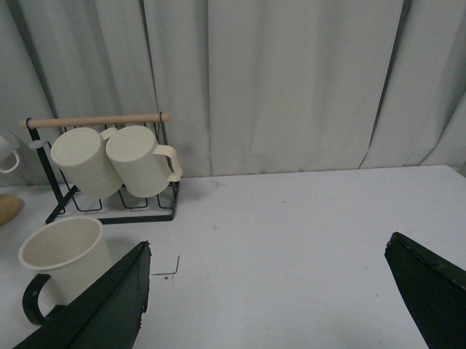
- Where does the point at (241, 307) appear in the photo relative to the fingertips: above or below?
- below
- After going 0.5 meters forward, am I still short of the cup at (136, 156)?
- no
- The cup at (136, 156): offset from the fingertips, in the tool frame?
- 15.0 centimeters left; 11.5 centimeters down; 30.5 centimeters forward
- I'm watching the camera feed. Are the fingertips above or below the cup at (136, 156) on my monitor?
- below
